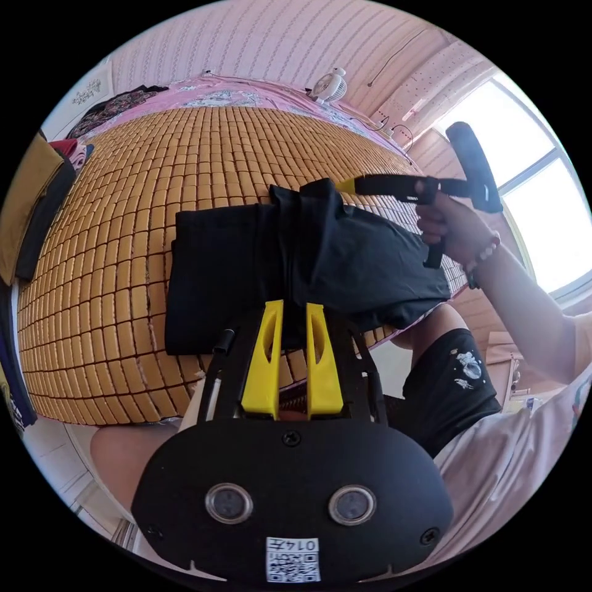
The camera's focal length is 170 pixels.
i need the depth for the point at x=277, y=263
22.8 centimetres.

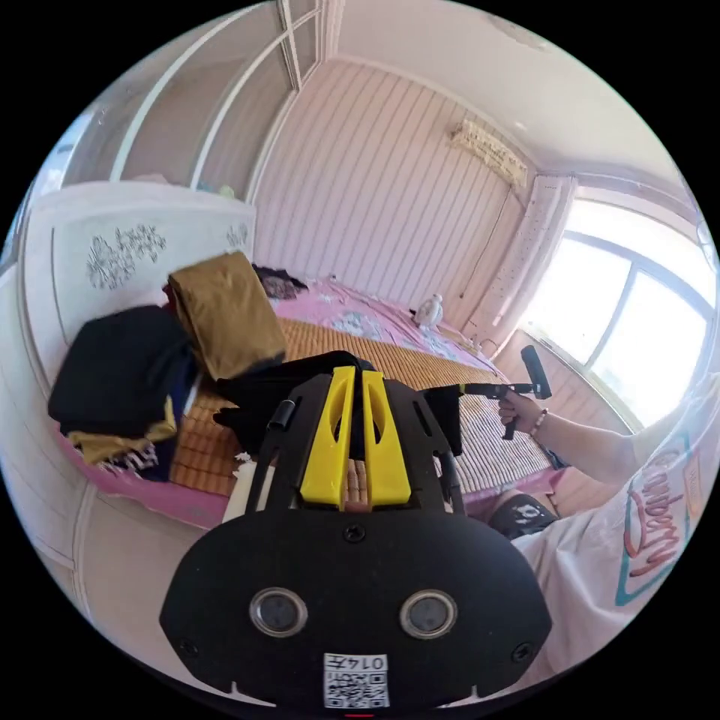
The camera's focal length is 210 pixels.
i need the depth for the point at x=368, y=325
136.7 centimetres.

